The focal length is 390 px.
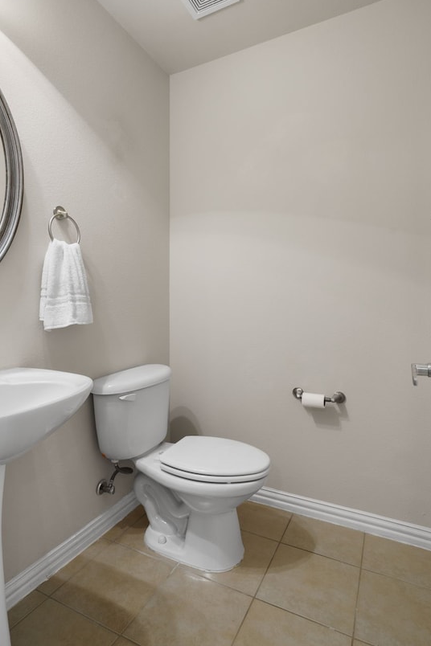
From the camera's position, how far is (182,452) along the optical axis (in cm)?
160

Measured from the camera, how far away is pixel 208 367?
2123mm

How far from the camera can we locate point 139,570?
5.11ft

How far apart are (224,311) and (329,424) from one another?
747 mm

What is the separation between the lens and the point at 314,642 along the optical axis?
1.27 metres

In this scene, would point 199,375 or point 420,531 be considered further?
point 199,375

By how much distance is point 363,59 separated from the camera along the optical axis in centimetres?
167

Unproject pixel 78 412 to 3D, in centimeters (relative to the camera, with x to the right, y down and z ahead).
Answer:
(-57, 37, 163)

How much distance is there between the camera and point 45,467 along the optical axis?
147cm

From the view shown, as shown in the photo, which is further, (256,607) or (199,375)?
(199,375)

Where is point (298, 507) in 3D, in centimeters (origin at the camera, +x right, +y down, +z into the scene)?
(40, 89, 195)

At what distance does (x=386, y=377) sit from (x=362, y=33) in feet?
5.02

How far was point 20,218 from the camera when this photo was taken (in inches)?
52.1

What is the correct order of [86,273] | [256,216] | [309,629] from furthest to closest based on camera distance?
[256,216] > [86,273] > [309,629]

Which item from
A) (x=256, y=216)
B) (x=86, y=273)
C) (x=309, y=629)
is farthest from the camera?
(x=256, y=216)

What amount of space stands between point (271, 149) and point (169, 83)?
0.78m

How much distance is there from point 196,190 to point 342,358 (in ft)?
3.82

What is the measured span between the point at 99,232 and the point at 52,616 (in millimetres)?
1406

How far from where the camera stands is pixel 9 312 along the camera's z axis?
130 centimetres

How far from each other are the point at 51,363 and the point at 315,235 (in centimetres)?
128

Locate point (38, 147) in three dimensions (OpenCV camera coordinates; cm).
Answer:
(-65, -65, 137)

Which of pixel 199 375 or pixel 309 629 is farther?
pixel 199 375

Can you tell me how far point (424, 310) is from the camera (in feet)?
5.40
